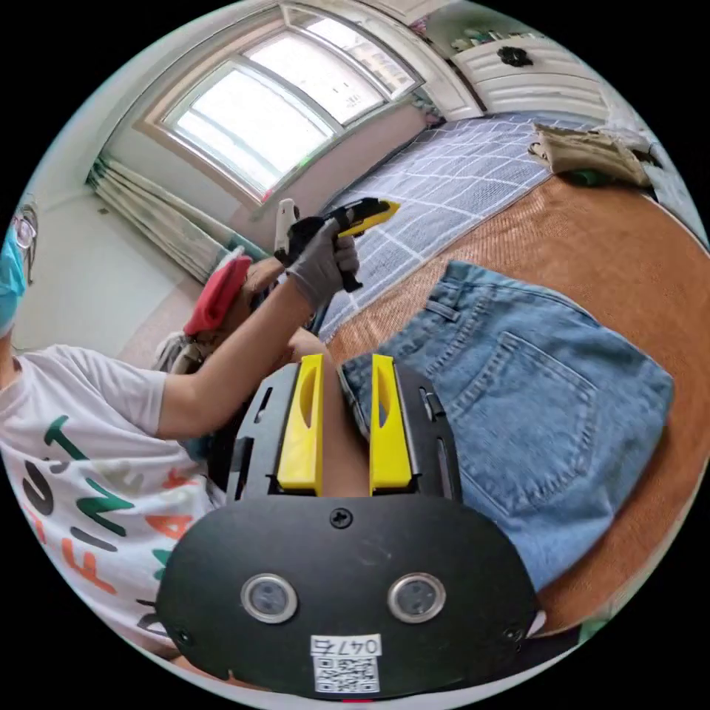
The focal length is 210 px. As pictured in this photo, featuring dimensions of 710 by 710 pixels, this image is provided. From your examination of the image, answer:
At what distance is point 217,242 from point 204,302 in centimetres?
124.2

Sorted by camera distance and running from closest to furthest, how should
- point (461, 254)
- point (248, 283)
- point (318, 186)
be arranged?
point (461, 254) < point (248, 283) < point (318, 186)

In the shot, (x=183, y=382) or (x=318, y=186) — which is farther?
(x=318, y=186)

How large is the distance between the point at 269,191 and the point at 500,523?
201.8cm

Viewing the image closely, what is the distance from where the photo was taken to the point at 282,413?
8.0 cm

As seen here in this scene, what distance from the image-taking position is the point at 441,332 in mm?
254

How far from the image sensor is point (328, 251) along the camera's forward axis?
241 millimetres

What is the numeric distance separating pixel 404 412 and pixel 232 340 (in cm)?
25.2

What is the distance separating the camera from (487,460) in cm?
15.8

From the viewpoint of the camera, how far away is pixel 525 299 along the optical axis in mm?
177

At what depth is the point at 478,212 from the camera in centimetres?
35.1

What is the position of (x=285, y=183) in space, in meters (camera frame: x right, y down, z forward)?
(-0.525, -1.312, 1.134)

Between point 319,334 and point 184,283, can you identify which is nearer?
point 319,334

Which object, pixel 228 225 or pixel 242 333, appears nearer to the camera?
pixel 242 333

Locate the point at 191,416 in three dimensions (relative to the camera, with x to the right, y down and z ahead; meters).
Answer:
(-0.222, 0.073, 0.220)

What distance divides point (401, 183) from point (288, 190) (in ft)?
3.198

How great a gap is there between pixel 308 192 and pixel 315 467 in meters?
1.789

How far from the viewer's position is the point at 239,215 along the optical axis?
3.958 feet

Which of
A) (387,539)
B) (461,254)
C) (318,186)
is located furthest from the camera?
(318,186)

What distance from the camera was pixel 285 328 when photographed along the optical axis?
0.259 m

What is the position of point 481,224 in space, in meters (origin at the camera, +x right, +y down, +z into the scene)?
(0.257, -0.286, 0.330)

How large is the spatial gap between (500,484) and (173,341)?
70.2cm

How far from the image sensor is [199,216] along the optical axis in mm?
974
